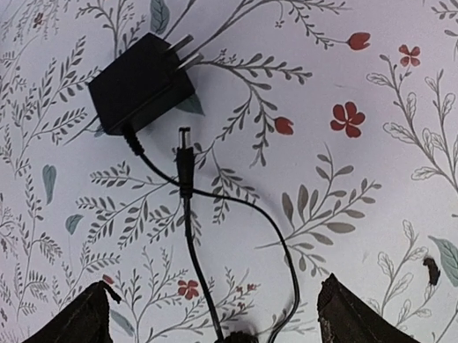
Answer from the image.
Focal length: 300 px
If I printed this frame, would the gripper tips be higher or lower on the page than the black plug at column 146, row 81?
Lower.
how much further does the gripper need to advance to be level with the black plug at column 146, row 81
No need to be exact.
81 mm.
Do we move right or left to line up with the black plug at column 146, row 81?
Left.
